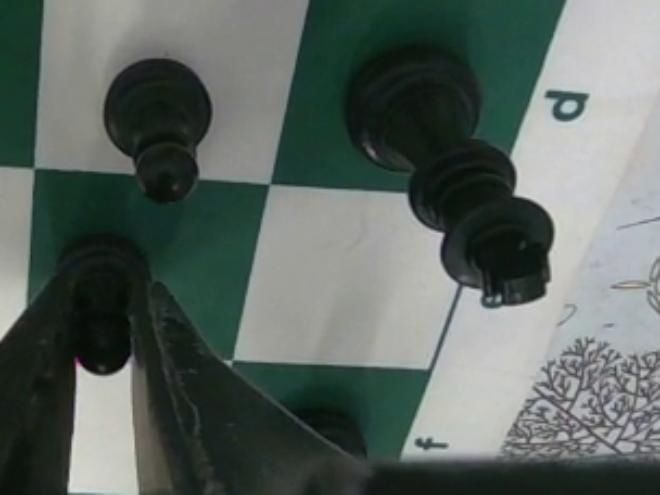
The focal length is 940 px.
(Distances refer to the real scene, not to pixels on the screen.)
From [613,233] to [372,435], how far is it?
0.186ft

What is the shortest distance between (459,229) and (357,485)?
3.02 inches

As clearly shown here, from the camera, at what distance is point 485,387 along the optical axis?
0.19 meters

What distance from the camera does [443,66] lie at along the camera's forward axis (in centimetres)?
13.7

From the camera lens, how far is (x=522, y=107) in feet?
0.50

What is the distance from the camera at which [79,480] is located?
0.588 ft

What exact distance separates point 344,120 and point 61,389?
2.29 inches

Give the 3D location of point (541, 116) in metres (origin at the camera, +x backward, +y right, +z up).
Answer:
(-0.153, 0.031, 0.020)

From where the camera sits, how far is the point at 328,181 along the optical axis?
151 mm

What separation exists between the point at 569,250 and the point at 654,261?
0.057 ft

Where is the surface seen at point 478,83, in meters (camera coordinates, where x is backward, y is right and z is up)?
(-0.142, 0.020, 0.024)

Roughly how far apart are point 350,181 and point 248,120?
0.02 meters

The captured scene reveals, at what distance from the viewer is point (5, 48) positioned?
0.410ft

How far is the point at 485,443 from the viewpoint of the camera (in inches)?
7.70

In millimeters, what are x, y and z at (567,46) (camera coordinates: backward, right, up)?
(-147, 34, 30)

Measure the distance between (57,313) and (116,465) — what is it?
0.07m

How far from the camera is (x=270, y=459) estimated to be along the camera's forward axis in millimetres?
78

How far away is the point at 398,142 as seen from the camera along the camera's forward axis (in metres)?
0.14
